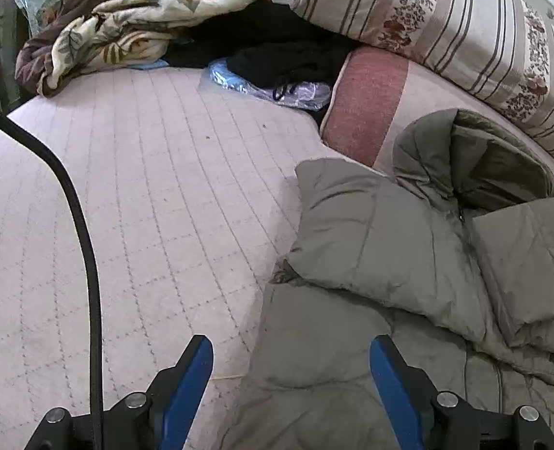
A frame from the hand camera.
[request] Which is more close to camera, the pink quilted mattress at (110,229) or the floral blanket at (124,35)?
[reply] pink quilted mattress
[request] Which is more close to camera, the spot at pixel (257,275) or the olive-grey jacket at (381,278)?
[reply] olive-grey jacket at (381,278)
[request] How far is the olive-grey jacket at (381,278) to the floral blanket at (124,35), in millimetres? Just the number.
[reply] 603
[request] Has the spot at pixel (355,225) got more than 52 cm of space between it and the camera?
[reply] No.
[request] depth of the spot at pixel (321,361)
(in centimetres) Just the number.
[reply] 18.0
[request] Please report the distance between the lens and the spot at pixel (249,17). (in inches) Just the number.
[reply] 20.2
